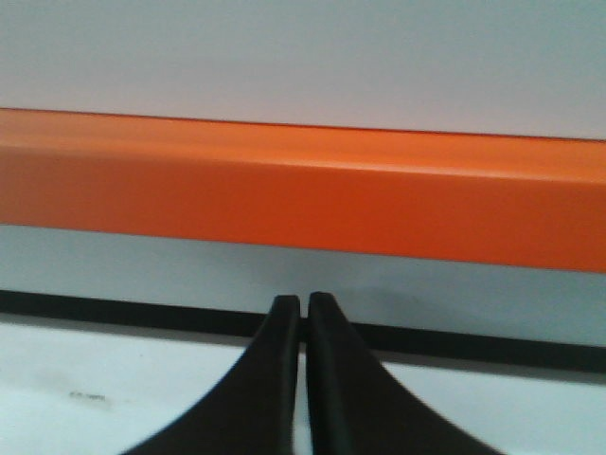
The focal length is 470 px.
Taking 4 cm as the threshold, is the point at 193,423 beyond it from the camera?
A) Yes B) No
A
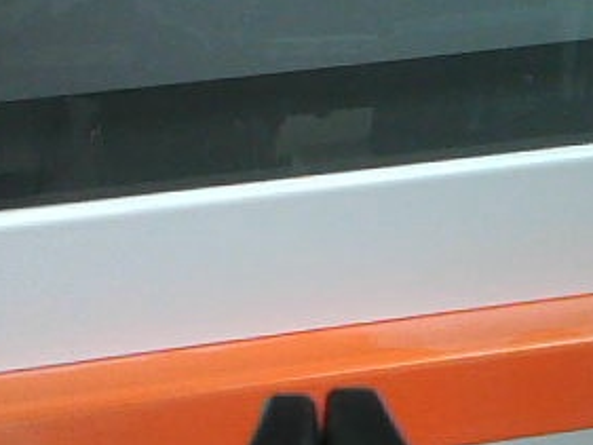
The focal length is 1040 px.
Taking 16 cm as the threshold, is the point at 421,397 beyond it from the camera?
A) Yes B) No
A
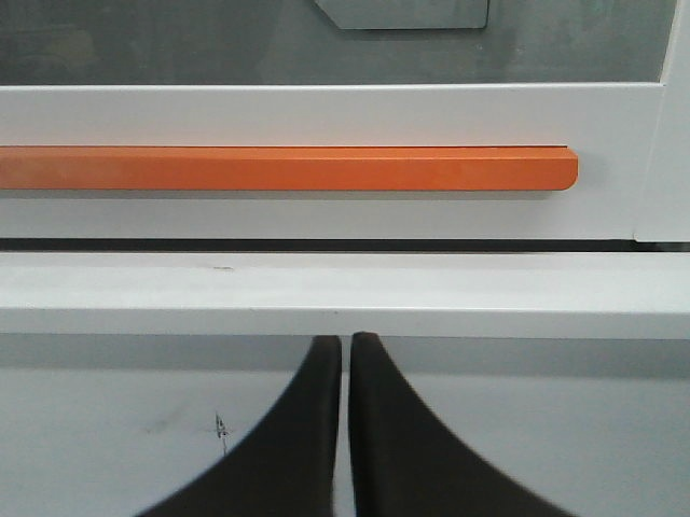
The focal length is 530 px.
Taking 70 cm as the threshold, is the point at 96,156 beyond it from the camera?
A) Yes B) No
B
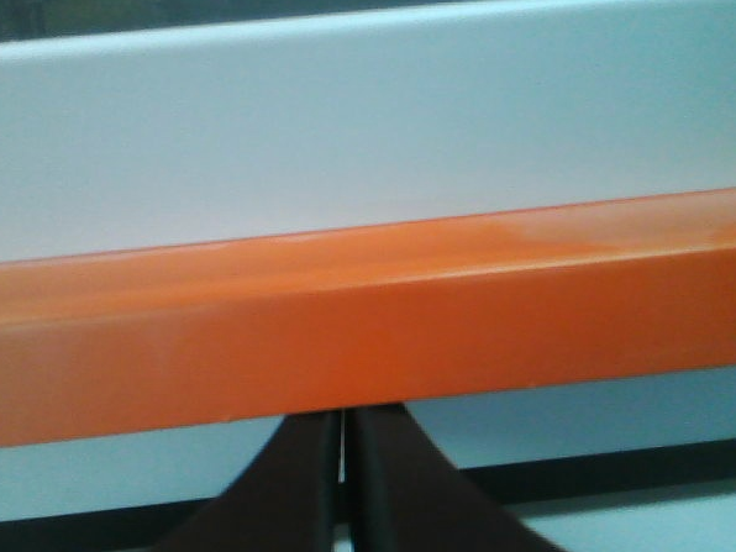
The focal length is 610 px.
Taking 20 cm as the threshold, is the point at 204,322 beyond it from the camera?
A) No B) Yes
A
